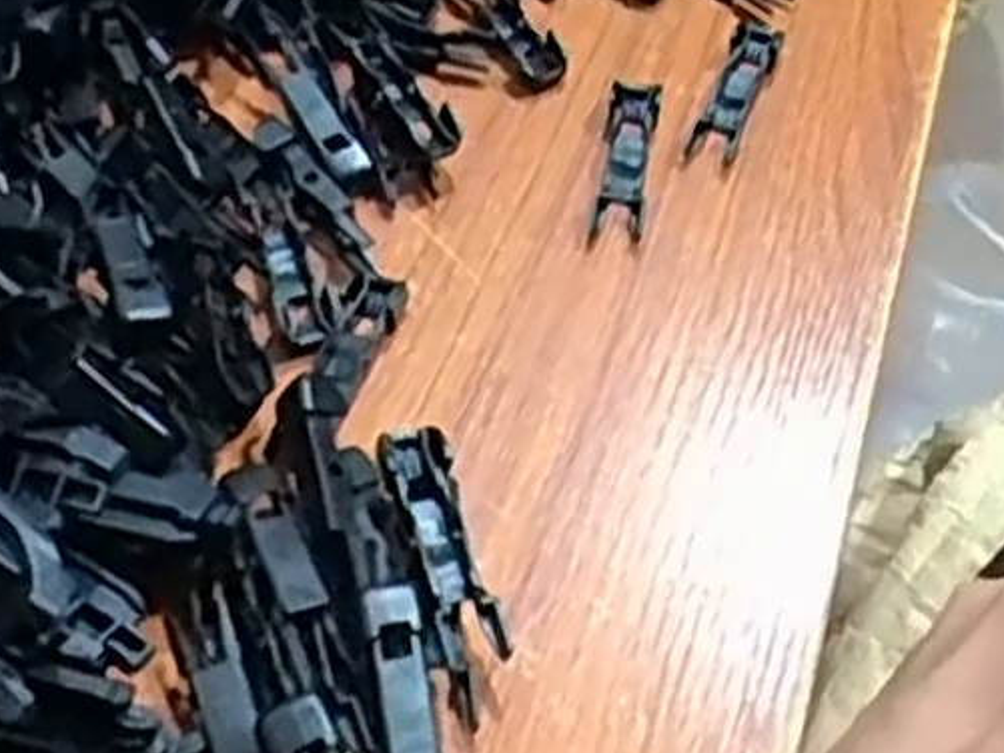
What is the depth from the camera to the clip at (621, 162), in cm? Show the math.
Edge pixels: (619, 81), (593, 243)
Actual span across the view ≈ 4.5 cm
Span in the image = √((619 − 593)² + (243 − 81)²) = 164 px
Focal length ≈ 1400 px
Distance from the camera = focal length × actual span / span in the image = 1400 × 4.5 / 164 = 38.4 cm
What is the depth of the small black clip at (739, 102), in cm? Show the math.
Edge pixels: (749, 19), (687, 162)
Actual span across the view ≈ 4.5 cm
Span in the image = √((749 − 687)² + (162 − 19)²) = 156 px
Distance from the camera = focal length × actual span / span in the image = 1400 × 4.5 / 156 = 40.4 cm
